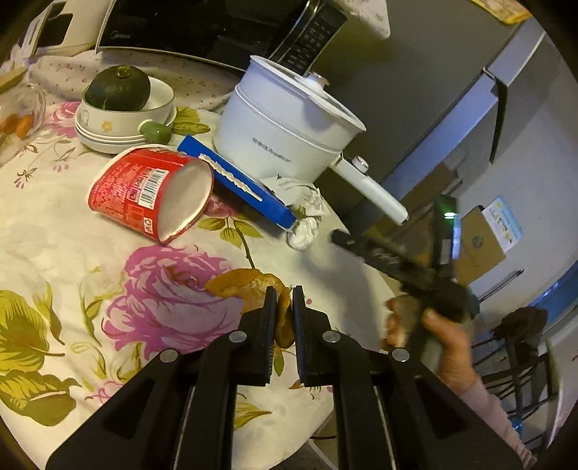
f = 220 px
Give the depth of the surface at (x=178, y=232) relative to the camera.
Around 23.0 cm
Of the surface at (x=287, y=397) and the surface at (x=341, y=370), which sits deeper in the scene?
The surface at (x=287, y=397)
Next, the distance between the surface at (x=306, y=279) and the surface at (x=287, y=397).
Around 15.7 cm
